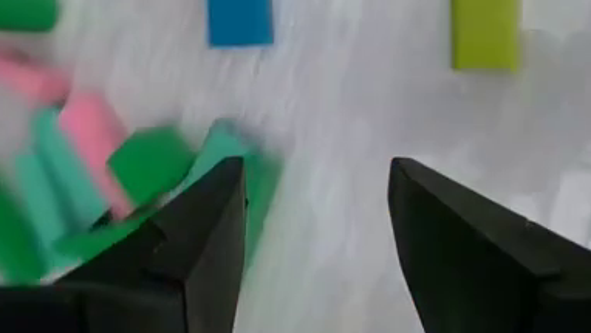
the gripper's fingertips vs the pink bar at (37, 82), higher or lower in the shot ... Lower
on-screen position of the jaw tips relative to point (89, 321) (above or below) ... Above
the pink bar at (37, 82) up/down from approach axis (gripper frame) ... 0.04 meters down
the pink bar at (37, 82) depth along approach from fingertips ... 0.18 meters
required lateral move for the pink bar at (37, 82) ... Left
